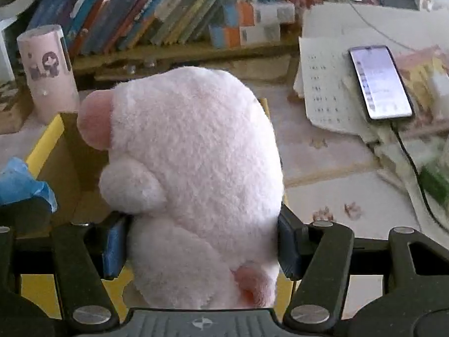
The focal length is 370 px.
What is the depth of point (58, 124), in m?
0.409
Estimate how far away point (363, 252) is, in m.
0.083
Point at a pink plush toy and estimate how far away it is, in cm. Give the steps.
Position in the image: (194, 166)
Edge pixels: (126, 214), (282, 172)
Size in pixels = √((282 - 126)² + (214 - 172)²) = 162 px
Physical size ≈ 5.2 cm
Distance = focal length × physical size / size in pixels = 370 × 5.2 / 162 = 11.9 cm
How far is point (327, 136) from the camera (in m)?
0.525
